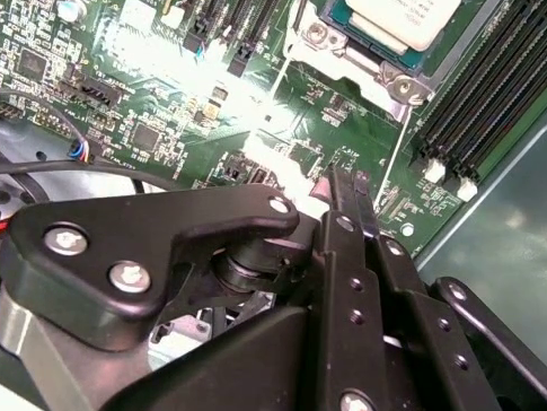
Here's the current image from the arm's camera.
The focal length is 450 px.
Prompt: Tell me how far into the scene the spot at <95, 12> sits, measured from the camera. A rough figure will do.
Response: about 0.20 m

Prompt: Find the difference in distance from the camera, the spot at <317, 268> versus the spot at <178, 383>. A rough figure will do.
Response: about 0.04 m

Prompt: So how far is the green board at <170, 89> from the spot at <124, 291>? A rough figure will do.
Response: about 0.17 m

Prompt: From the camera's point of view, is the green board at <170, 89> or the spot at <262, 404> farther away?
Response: the green board at <170, 89>

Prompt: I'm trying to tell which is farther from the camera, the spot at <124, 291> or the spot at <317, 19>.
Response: the spot at <317, 19>

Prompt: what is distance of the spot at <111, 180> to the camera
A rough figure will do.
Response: about 0.26 m

